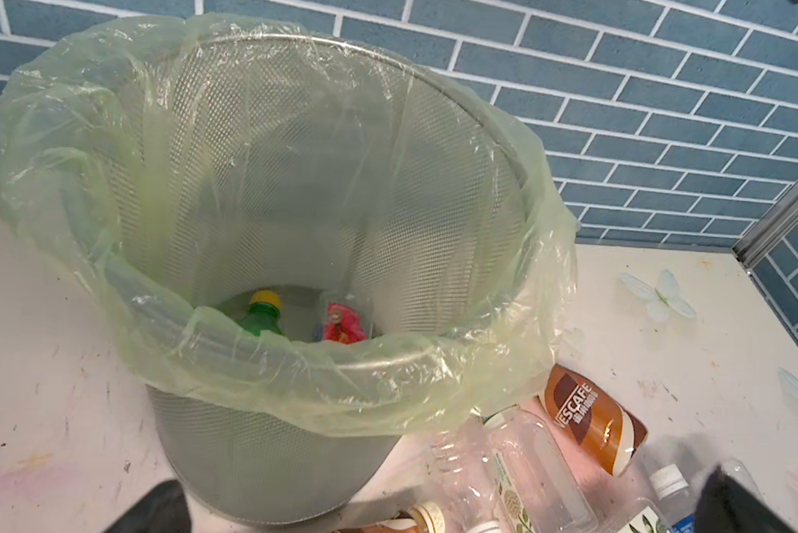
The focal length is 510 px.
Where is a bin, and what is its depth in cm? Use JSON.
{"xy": [281, 358], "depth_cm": 20.2}
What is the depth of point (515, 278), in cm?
26.0
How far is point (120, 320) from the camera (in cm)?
21.0
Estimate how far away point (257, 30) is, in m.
0.368
